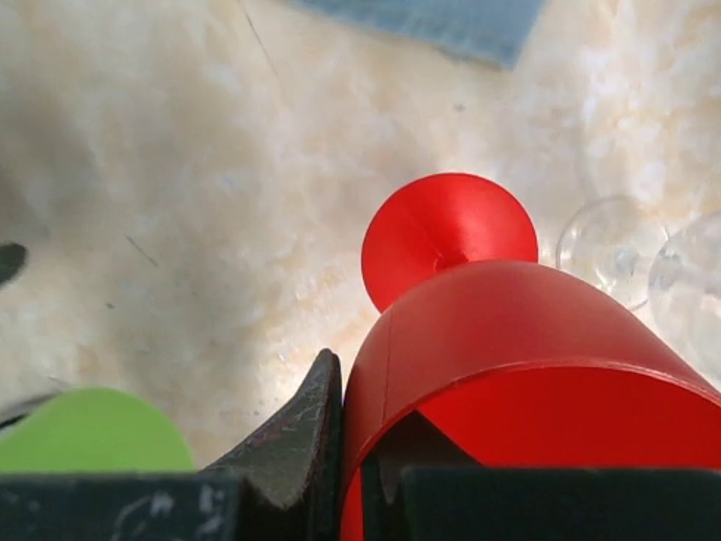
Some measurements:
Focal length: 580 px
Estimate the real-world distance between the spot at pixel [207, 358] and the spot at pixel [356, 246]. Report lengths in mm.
113
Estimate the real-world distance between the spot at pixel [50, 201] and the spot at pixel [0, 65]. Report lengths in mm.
79
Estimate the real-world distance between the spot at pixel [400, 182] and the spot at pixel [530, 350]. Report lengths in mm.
254
